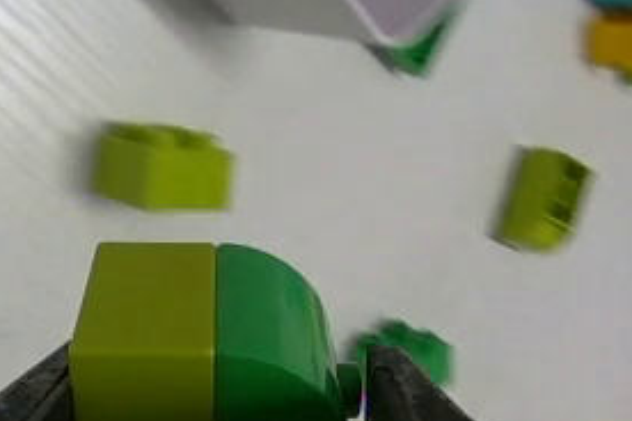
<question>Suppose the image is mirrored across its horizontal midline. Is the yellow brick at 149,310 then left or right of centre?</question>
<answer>left</answer>
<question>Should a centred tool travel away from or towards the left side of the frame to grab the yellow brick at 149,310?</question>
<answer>towards</answer>
